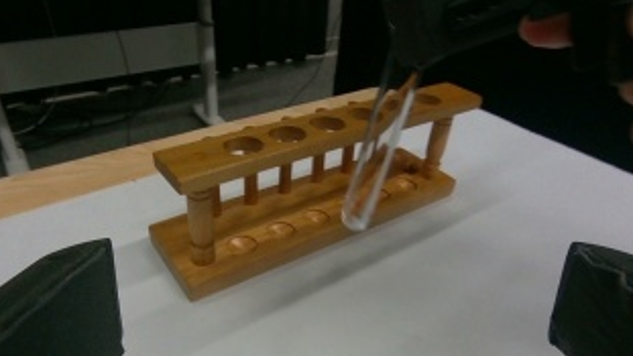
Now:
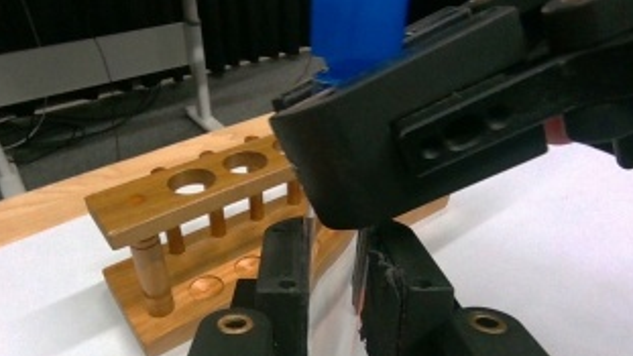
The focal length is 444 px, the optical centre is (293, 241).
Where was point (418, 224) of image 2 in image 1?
[424, 209]
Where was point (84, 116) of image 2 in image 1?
[92, 108]
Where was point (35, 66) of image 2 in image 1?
[51, 55]
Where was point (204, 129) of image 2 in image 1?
[210, 127]
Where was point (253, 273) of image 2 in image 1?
[282, 237]
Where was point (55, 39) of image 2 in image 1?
[71, 31]
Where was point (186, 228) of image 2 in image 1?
[224, 195]
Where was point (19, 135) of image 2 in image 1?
[28, 121]
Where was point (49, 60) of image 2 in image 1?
[65, 50]
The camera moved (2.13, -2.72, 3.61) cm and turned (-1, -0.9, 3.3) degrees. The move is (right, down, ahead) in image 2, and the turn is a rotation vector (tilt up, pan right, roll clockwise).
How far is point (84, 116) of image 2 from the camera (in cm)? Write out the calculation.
Same point in image 1: (92, 108)
Lens distortion: small
Corrected for the turn = (92, 108) rotated by (1, 0.9, -3.3) degrees = (92, 112)
Parallax in x = 92 - 84 = 8 px, too small to triangulate
Depth by eye ≈ 190.0 cm
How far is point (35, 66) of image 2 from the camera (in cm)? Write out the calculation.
Same point in image 1: (51, 55)
Lens distortion: small
Corrected for the turn = (51, 55) rotated by (1, 0.9, -3.3) degrees = (48, 62)
Parallax in x = 48 - 35 = 13 px
Pixels from centre = 48 - 293 = -245 px
Depth = (focal length · move right - pixels from centre · move ahead) / parallax = (444 · 2.13 - (-245) · 3.61) / 13 = (945.72 - (-884.45)) / 13 = 1830.17 / 13 = 140.8 cm
